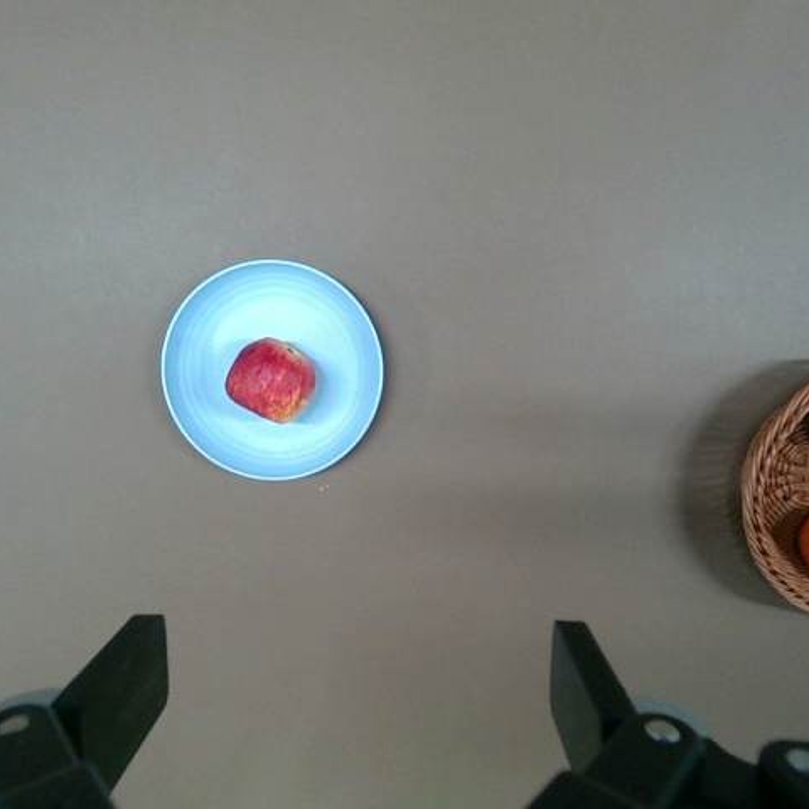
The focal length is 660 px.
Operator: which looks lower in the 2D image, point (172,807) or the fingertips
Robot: Point (172,807).
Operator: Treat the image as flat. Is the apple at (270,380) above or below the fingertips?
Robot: Above.
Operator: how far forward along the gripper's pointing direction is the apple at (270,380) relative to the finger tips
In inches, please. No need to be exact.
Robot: About 15 inches.
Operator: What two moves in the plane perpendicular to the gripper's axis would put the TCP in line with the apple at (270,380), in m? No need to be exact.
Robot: 0.10 meters to the left, then 0.06 meters up.
